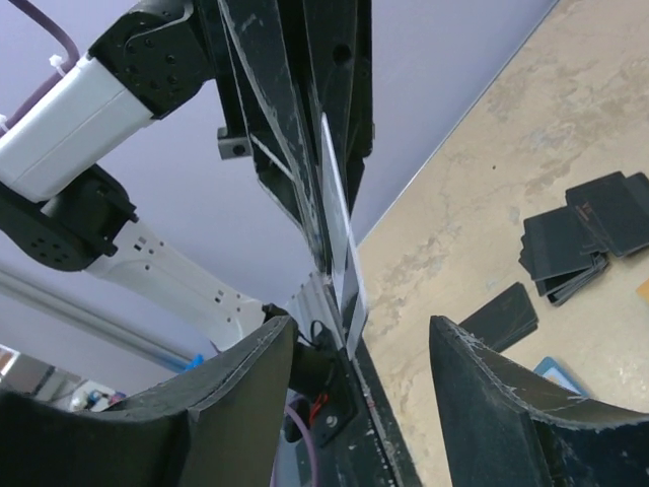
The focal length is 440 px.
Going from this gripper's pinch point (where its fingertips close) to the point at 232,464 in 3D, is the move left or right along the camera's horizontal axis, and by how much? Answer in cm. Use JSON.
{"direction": "left", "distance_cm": 2.8}

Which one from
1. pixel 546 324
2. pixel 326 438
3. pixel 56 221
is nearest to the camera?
pixel 546 324

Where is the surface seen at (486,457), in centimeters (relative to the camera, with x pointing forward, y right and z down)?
(7.2, 2.7, 3.6)

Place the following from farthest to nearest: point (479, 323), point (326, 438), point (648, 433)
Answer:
1. point (326, 438)
2. point (479, 323)
3. point (648, 433)

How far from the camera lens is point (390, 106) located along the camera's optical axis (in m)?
0.795

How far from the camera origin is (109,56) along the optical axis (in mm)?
289

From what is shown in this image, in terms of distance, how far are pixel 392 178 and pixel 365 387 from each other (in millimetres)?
428

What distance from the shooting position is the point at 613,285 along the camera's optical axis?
35.1cm

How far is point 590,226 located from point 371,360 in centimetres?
31.9

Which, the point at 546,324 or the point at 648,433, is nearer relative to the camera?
the point at 648,433

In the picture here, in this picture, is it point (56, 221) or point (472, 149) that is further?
point (472, 149)

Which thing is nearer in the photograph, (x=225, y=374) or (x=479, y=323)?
(x=225, y=374)

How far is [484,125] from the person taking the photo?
26.47 inches

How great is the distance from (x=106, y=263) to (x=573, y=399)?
463mm

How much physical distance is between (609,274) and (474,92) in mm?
550

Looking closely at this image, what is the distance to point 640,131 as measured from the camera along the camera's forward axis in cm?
41.4

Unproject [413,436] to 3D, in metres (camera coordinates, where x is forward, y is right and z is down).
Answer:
(0.447, 0.093, 0.201)

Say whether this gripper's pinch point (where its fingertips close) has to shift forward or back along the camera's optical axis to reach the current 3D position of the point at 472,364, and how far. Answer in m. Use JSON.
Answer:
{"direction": "back", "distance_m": 0.055}

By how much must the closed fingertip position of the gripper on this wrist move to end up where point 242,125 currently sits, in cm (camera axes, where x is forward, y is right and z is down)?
(7.7, -5.2, -8.7)

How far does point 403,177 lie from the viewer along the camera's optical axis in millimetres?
849

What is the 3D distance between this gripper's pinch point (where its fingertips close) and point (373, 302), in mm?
517

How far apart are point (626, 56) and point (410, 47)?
0.363 meters

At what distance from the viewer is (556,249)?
15.61 inches

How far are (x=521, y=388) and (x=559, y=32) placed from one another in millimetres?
735

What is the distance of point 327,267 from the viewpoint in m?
0.166

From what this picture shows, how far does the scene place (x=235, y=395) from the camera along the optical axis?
3.18 inches

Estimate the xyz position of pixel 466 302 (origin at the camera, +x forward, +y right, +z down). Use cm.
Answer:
(49.0, 16.3, 6.8)
